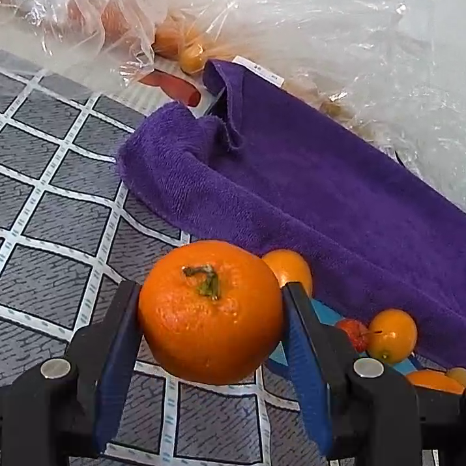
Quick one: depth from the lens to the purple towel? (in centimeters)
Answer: 31
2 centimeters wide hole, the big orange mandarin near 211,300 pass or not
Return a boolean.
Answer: false
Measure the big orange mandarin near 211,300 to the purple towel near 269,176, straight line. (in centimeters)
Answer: 22
